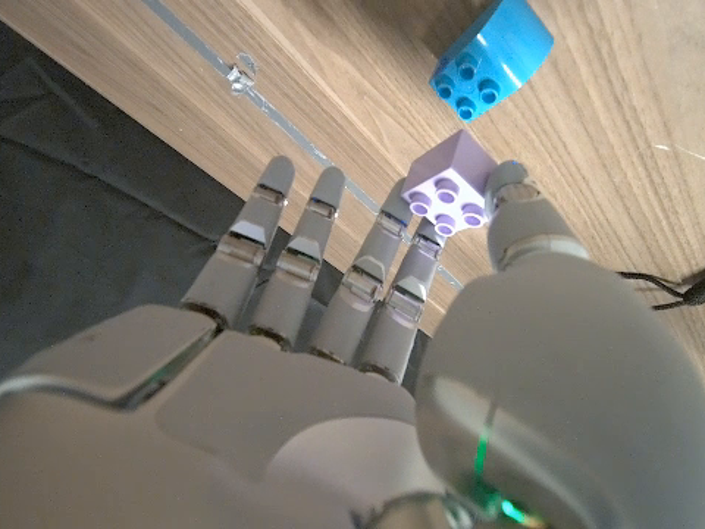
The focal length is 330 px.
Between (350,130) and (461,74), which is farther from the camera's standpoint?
(350,130)

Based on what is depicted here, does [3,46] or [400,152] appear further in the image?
[3,46]

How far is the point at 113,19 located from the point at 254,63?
0.144 metres

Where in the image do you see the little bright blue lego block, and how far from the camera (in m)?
(489, 58), 0.152 m

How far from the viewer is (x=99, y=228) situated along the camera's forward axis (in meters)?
0.451

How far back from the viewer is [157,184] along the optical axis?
1.590 ft

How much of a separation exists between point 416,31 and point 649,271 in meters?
0.244

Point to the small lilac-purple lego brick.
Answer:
(450, 188)

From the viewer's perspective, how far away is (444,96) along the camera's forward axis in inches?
6.97

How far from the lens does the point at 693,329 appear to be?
289 mm

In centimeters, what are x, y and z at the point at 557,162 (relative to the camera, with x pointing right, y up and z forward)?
(13.1, 6.0, 20.7)

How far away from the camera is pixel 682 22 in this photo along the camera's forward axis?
127mm

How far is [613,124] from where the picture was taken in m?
0.171

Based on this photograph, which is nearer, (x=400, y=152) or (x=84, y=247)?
(x=400, y=152)

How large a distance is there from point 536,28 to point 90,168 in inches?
20.65

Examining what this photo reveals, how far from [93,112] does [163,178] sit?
105mm

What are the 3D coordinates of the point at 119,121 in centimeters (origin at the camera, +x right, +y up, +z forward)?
(-31.8, 18.0, 46.0)

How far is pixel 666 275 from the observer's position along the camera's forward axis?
0.247 meters

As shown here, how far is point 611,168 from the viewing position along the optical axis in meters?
0.193
